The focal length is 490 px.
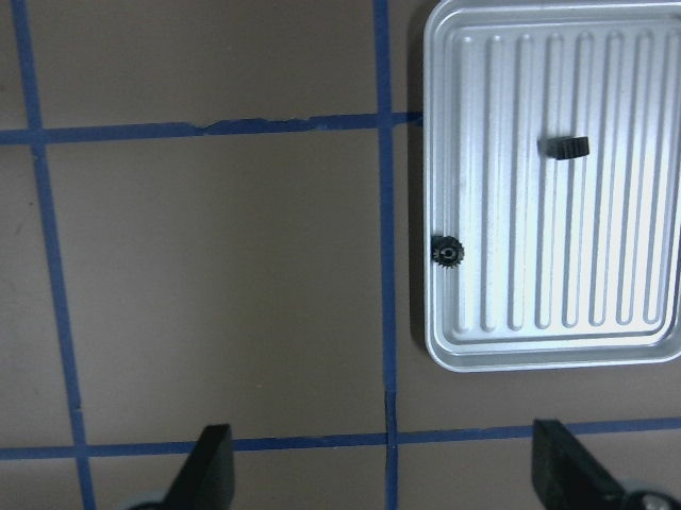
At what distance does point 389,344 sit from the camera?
0.369 metres

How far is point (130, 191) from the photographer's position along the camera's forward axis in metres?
0.347

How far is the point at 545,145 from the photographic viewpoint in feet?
1.113

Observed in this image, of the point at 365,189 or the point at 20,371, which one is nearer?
the point at 365,189

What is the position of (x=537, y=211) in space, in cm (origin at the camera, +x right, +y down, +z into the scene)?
(13.7, -3.0, 34.7)

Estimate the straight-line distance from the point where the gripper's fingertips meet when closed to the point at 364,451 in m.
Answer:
0.245

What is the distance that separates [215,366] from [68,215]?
15.1 cm

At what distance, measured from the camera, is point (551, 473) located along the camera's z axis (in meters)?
0.131

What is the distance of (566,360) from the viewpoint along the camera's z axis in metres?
0.363

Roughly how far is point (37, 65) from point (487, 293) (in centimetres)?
34.9

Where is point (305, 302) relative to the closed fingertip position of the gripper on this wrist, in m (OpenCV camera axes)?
(-0.039, -0.023, 0.203)

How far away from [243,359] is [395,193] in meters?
0.167

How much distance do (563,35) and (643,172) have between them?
0.109 meters

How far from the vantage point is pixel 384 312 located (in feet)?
1.195

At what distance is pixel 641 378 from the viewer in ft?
1.229

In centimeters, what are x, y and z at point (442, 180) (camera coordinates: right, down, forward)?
(6.9, -5.2, 34.3)

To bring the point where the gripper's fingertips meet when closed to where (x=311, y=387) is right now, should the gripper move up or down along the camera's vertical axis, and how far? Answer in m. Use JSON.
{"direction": "down", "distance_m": 0.043}

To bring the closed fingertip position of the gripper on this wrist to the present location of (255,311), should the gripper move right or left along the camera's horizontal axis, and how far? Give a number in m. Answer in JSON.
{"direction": "left", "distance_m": 0.076}

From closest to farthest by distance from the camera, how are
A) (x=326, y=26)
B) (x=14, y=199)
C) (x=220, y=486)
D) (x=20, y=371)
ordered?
(x=220, y=486) < (x=326, y=26) < (x=14, y=199) < (x=20, y=371)

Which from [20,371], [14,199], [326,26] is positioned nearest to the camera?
[326,26]

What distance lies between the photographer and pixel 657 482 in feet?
1.287

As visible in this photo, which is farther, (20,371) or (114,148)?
(20,371)

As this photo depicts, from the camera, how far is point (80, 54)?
32.9cm

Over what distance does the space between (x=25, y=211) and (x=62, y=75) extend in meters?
0.099

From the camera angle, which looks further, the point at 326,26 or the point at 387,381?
the point at 387,381

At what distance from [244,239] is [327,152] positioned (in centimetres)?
8.5

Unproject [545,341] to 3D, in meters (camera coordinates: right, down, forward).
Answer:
(0.150, 0.064, 0.367)
